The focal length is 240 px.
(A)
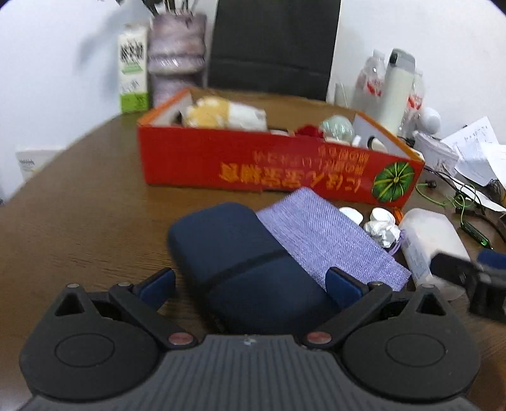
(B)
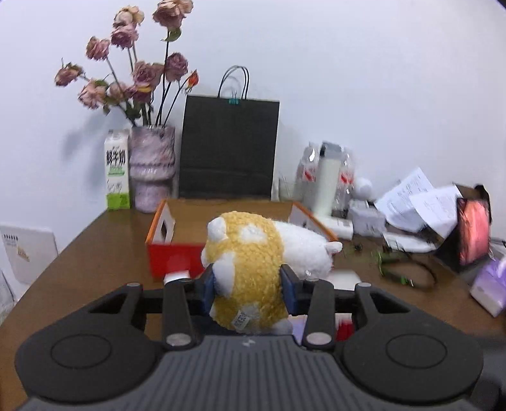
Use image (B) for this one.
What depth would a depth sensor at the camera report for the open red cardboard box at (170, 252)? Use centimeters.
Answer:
~35.1cm
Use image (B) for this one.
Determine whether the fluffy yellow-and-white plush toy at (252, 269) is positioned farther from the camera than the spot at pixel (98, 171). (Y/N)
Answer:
N
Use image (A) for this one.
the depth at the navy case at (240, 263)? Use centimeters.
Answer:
~14.2cm
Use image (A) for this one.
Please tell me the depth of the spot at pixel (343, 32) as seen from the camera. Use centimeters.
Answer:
~42.7cm
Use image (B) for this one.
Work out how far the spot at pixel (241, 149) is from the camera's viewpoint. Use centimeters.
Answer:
~62.1cm
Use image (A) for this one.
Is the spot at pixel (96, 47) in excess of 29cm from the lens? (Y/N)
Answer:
Y
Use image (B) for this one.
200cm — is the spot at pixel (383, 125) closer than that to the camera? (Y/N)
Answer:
Y
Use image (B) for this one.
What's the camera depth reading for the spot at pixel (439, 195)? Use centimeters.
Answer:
~64.9cm
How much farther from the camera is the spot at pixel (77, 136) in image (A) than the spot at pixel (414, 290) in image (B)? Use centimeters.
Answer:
25.9cm
